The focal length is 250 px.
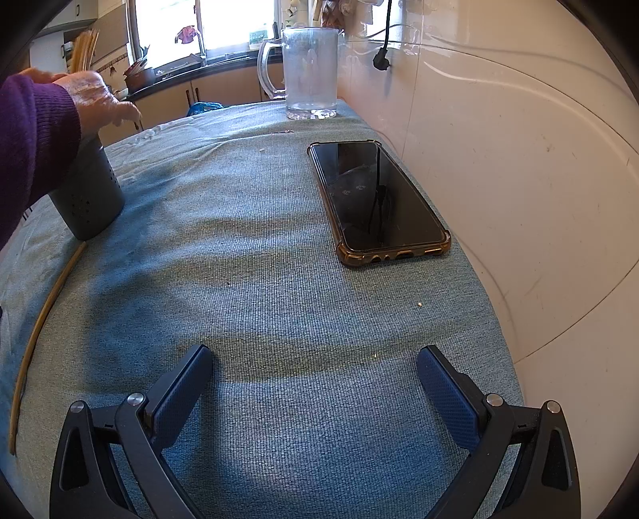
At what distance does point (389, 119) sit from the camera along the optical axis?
0.47m

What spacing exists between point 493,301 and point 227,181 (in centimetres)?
34.8

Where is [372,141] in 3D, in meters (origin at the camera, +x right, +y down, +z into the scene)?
(0.061, -0.142, 0.228)

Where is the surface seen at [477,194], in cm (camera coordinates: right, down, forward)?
(22.1, -11.0, 26.6)

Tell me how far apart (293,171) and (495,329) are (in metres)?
0.20

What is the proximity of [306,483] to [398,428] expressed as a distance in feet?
0.15

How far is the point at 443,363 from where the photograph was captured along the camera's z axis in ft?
0.28

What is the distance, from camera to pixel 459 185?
30.1 centimetres

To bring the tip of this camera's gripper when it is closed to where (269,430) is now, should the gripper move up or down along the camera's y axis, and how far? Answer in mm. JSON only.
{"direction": "down", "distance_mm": 31}

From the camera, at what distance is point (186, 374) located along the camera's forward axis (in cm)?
8.1

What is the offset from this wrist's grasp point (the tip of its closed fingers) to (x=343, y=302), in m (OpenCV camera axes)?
(0.014, -0.022, 0.000)

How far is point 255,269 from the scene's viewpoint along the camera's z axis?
0.470ft

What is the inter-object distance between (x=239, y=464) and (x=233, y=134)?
1.100ft

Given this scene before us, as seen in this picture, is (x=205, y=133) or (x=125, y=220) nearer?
(x=125, y=220)

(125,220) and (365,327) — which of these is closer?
(365,327)

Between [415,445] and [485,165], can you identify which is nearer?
[415,445]

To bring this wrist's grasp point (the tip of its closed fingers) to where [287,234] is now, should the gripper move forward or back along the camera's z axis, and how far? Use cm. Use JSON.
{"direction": "forward", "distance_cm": 3.1}

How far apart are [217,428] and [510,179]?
344 mm

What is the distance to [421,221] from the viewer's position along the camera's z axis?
0.509 feet

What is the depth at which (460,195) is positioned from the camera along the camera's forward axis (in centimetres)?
30.6

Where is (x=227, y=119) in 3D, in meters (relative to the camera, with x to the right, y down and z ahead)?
(-0.144, -0.256, 0.326)

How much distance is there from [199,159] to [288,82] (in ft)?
0.59

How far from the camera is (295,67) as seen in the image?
24.8 cm

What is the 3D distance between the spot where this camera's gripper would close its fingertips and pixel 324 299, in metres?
0.02

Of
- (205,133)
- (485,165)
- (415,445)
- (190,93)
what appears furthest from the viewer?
(190,93)

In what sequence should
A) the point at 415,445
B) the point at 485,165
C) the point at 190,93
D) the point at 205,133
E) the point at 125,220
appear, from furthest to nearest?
the point at 190,93 → the point at 205,133 → the point at 485,165 → the point at 125,220 → the point at 415,445

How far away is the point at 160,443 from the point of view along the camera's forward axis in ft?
0.17
